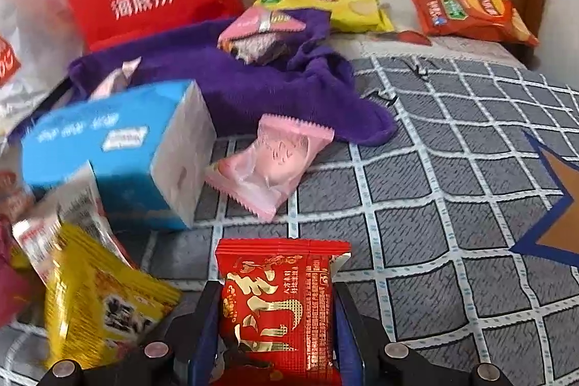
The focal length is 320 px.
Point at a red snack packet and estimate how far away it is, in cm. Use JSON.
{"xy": [277, 292], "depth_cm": 10.4}
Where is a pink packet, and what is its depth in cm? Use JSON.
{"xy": [260, 176], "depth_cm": 18.3}
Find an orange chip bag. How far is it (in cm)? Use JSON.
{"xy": [482, 14], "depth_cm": 31.4}
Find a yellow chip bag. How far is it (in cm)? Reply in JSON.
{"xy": [354, 10], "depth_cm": 33.2}
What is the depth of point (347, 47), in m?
0.318
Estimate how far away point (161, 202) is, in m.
0.157
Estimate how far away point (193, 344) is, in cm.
8.0
